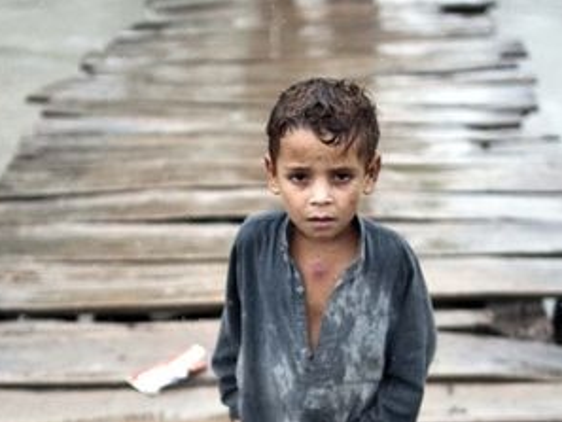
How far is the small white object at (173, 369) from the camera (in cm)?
233.8
